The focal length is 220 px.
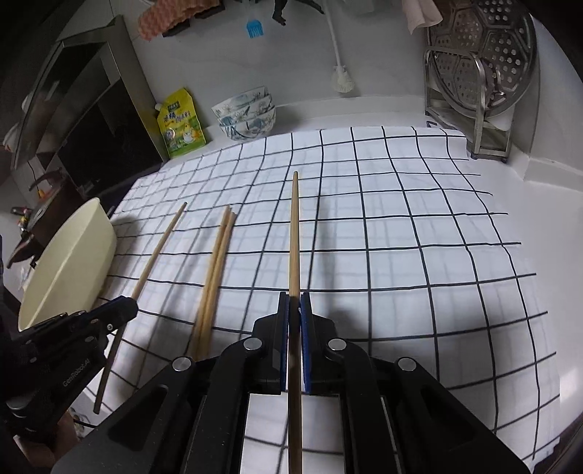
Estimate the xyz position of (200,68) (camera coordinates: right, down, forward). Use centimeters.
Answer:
(-21.9, -42.7, 36.7)

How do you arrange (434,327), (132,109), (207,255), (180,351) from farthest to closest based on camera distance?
(132,109), (207,255), (180,351), (434,327)

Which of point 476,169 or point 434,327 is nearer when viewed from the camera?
point 434,327

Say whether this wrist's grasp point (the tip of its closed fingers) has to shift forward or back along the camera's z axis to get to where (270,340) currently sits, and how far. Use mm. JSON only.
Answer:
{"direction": "back", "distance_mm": 49}

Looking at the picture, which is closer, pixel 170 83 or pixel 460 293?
pixel 460 293

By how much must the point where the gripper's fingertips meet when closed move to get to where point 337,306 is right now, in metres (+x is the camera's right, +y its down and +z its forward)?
(0.031, 0.005, 0.028)

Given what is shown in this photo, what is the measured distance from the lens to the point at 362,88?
0.38 meters

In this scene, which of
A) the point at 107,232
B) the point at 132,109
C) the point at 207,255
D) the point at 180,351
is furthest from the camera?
the point at 132,109

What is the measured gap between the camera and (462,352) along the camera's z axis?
0.11 metres

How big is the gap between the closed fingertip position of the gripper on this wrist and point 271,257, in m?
0.08

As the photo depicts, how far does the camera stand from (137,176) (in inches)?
21.13

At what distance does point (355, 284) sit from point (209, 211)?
0.21 meters

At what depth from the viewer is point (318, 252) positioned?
7.62 inches

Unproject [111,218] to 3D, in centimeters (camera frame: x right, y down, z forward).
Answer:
(-40.7, -6.8, 37.7)

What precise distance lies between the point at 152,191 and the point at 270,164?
0.877 feet

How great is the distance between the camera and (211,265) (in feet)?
0.68

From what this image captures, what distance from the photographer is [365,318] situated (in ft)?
0.47

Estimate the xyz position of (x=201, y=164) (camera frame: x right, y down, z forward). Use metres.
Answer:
(-0.173, -0.158, 0.376)

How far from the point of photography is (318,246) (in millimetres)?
198

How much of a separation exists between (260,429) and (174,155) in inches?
24.72

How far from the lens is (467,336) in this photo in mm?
112

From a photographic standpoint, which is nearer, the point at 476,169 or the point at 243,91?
the point at 476,169

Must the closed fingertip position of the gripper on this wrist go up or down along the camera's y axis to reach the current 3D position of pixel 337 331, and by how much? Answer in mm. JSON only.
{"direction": "down", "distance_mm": 21}

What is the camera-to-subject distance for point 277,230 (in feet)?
0.73

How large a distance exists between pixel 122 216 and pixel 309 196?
392mm

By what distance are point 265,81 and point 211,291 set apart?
18.05 inches

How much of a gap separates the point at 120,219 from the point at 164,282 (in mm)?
281
